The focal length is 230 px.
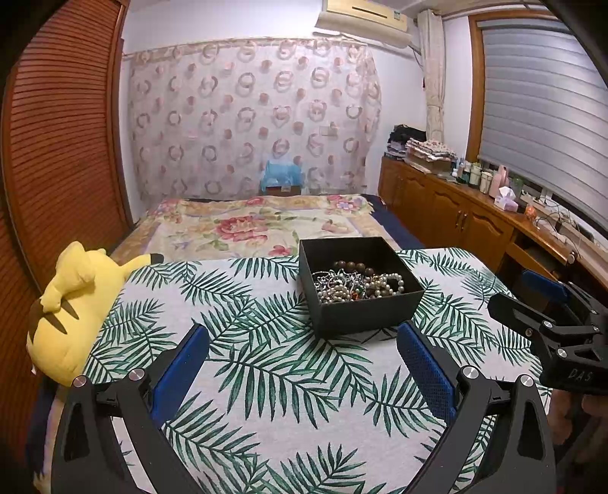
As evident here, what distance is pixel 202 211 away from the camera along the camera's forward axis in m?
1.25

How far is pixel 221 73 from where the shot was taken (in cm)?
141.0

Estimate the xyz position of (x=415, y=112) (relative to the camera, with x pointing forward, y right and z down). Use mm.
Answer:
(1824, 1127, -1476)

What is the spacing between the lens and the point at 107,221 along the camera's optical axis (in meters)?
0.84

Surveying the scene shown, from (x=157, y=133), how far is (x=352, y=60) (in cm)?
186.6

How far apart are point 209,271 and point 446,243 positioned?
5.118 ft

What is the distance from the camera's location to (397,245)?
104.1 cm

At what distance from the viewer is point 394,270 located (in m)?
0.31

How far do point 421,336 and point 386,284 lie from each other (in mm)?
218

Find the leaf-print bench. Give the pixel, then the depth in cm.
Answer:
[266,379], 20.9 cm

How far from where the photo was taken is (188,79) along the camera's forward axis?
1.36m

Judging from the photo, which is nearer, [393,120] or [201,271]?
[201,271]

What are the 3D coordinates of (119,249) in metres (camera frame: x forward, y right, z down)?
(0.770, -0.786, -0.039)

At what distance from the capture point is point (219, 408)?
0.18 metres

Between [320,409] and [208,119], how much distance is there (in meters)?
2.11

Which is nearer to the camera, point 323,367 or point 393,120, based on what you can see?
point 323,367

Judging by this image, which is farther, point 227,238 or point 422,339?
point 227,238

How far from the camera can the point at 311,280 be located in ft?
0.86
